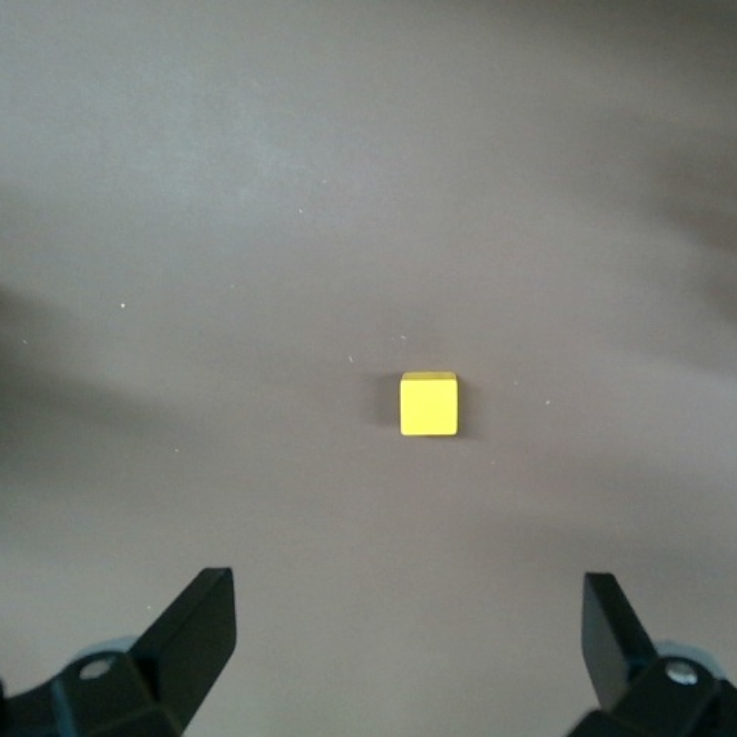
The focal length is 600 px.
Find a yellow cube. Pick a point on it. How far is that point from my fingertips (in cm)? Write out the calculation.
Where the fingertips would meet: pixel (414, 587), depth ≈ 16.4 cm
Yellow cube: pixel (429, 404), depth ≈ 52.1 cm
Forward = object depth - fingertip depth = 52.1 - 16.4 = 35.7 cm
Right of the fingertips ≈ -1.1 cm
Down from the fingertips ≈ -3.0 cm
Distance = √(forward² + right² + down²) = √(35.7² + (-1.1)² + (-3.0)²) = 35.8 cm
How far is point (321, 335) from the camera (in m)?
0.561
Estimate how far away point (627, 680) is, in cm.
11.4
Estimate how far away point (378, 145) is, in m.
0.535
